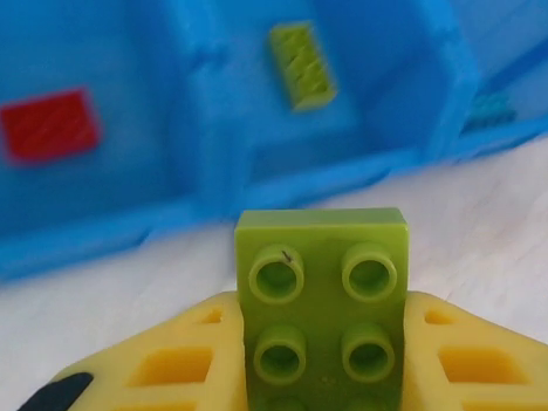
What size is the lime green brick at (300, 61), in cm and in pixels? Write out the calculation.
Real size ~ 6.8 cm
Edges: (286, 24), (317, 106)
Size in the image = sqrt((317 - 286)**2 + (106 - 24)**2) = 88 px
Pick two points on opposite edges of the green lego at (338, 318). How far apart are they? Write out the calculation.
Real size ~ 2.9 cm
Edges: (244, 318), (403, 318)
Size in the image = 403 - 244 = 159 px
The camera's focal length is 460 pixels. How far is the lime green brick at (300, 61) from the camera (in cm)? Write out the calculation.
Distance = focal length * real size / size in the image = 460 * 6.8 / 88 = 35.5 cm
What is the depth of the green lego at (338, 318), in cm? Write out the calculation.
Distance = focal length * real size / size in the image = 460 * 2.9 / 159 = 8.4 cm
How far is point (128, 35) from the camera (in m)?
0.321
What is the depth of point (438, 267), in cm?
35.4
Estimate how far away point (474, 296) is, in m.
0.358
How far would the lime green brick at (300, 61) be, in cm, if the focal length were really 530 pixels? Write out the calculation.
Distance = focal length * real size / size in the image = 530 * 6.8 / 88 = 41.0 cm
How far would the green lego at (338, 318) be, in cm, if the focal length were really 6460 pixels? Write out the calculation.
Distance = focal length * real size / size in the image = 6460 * 2.9 / 159 = 117.8 cm
